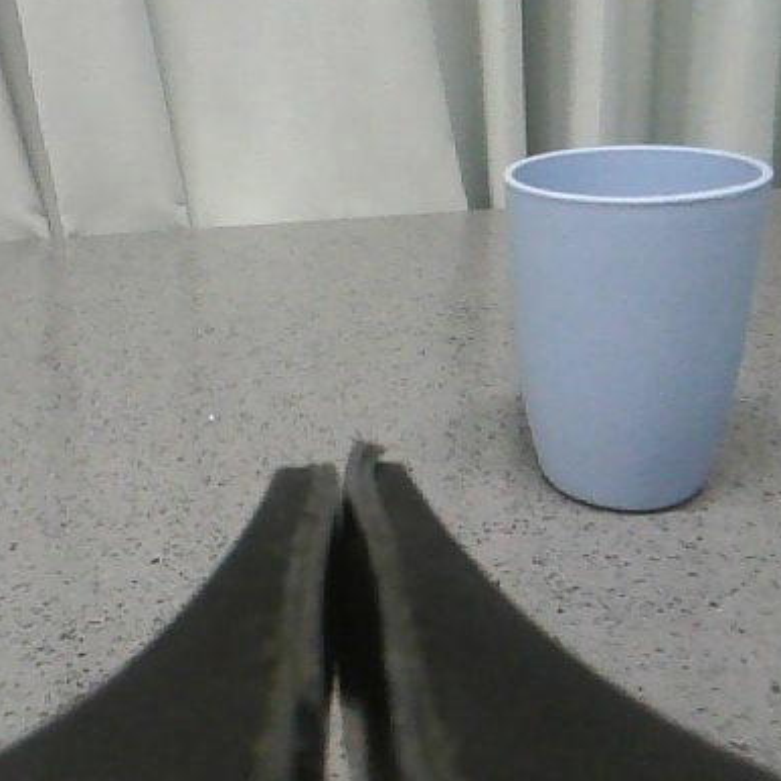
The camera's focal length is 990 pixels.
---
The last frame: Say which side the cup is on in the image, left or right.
Right

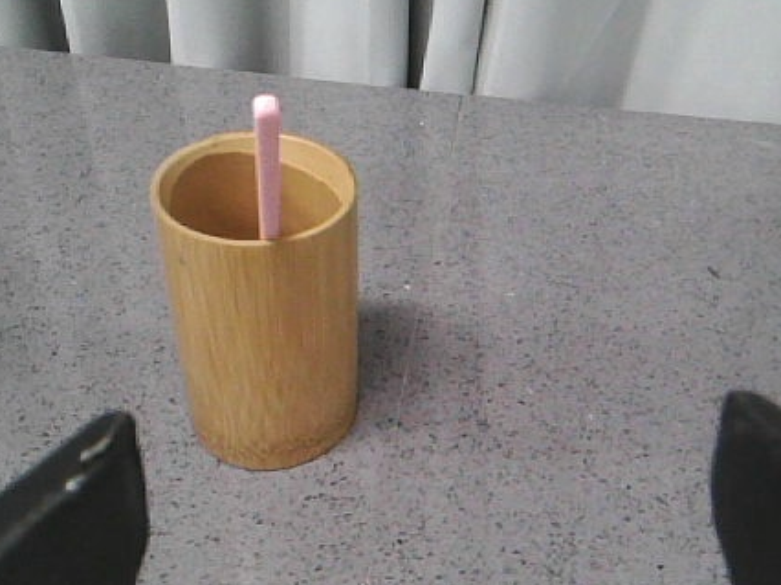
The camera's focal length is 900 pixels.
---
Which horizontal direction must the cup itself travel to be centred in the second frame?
Right

